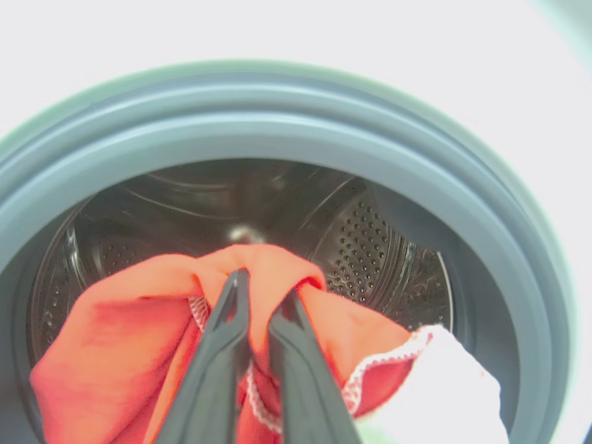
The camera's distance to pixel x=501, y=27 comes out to 13.4 centimetres.
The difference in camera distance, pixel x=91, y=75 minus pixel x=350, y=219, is -38.2 centimetres.
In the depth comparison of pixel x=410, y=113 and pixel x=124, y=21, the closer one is pixel x=124, y=21.
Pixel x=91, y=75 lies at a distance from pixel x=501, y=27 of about 15.1 centimetres.
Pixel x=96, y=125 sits 11.9 centimetres from the camera.
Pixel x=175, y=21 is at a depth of 11.8 centimetres.
